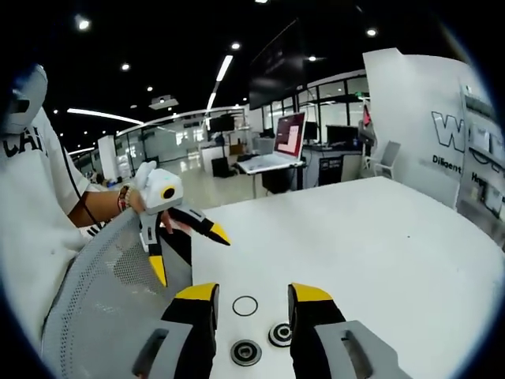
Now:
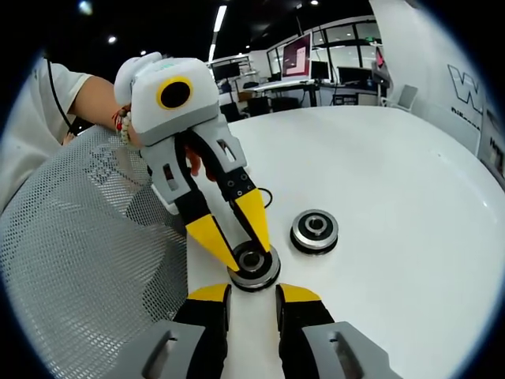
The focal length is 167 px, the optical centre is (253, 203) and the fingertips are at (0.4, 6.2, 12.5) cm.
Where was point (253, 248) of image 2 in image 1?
[245, 345]
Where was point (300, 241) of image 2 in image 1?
[275, 342]
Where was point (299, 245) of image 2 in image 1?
[274, 343]
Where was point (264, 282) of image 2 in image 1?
[253, 362]
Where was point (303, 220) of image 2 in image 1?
[277, 329]
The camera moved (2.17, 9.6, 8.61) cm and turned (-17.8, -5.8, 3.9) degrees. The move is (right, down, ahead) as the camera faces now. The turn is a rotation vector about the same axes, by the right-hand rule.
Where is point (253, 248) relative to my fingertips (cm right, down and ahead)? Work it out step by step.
Match in image 1: (245, 345)
Lens distortion: too large to triangulate
Estimated depth ≈ 13.2 cm
Right of the camera = (x − centre x) × depth ÷ focal length = (253 − 253) × 13.2 ÷ 167 = 0.0 cm
Down from the camera = (y − centre y) × depth ÷ focal length = (248 − 203) × 13.2 ÷ 167 = 3.6 cm
Offset = (right, down, depth) − fingertips = (0.0, 3.6, 13.2) − (0.4, 6.2, 12.5) = (-0.4, -2.6, 0.7) cm
Between the fingers? no
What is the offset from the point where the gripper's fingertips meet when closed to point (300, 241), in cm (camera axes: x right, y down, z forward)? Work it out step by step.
Match in image 1: (275, 342)
Lens distortion: too large to triangulate
Estimated depth ≈ 13.2 cm
Right of the camera = (x − centre x) × depth ÷ focal length = (300 − 253) × 13.2 ÷ 167 = 3.7 cm
Down from the camera = (y − centre y) × depth ÷ focal length = (241 − 203) × 13.2 ÷ 167 = 3.0 cm
Offset = (right, down, depth) − fingertips = (3.7, 3.0, 13.2) − (0.4, 6.2, 12.5) = (3.3, -3.2, 0.7) cm
Between the fingers? no
